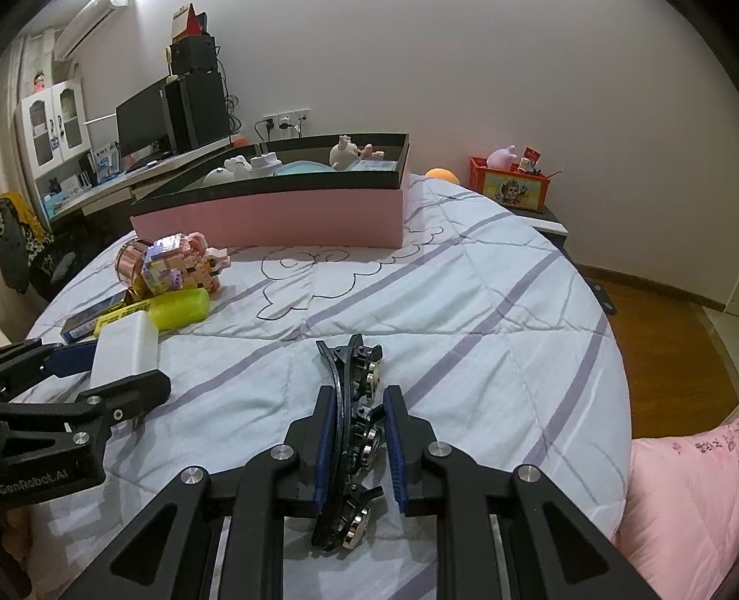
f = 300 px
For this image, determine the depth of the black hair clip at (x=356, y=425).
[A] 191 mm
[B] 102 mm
[B]
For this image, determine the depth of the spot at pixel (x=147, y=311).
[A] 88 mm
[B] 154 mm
[B]
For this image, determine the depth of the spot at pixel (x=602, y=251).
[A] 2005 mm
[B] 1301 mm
[B]
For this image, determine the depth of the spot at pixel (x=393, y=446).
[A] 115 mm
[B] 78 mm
[B]
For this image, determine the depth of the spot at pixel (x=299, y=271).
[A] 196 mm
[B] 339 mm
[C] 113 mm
[A]
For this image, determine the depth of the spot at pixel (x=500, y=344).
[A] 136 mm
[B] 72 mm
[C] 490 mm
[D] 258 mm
[A]
